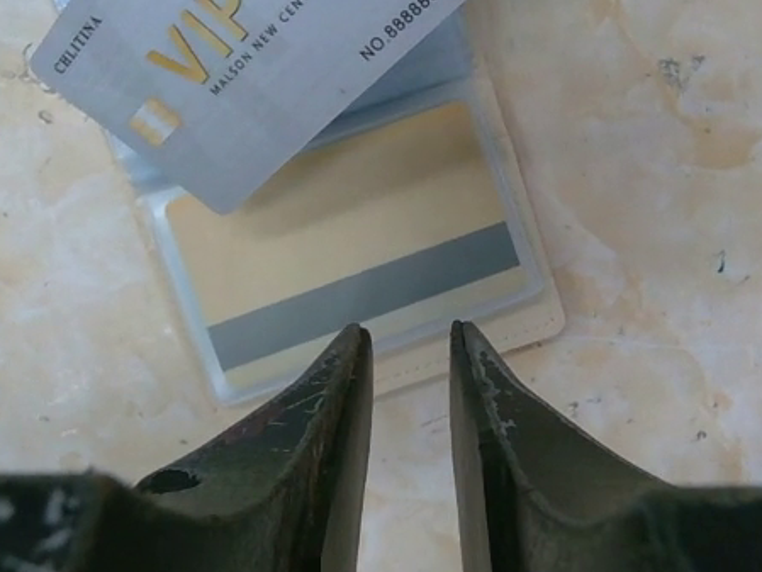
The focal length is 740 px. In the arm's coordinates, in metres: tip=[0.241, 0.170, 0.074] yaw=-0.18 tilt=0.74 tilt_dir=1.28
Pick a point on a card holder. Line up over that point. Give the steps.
Card holder: pixel (382, 238)
Where the gripper would land: (395, 284)
Error right in the picture ≈ -0.003 m
Error up in the picture ≈ 0.013 m
Picture right, in the arm's axes = (cos(yaw), sin(yaw)) = (cos(-0.18), sin(-0.18)) = (0.984, -0.179)
Picture up, in the arm's axes = (-sin(yaw), cos(yaw)) = (0.179, 0.984)
Move = error right · picture right + error up · picture up = -0.003 · (0.984, -0.179) + 0.013 · (0.179, 0.984) = (-0.001, 0.013) m
Target = tip + move = (0.241, 0.170) + (-0.001, 0.013) = (0.240, 0.183) m
Length of the move = √((-0.001)² + 0.013²) = 0.013 m
Lined up before the move (within 0.02 m)? 0.013 < 0.02, so yes
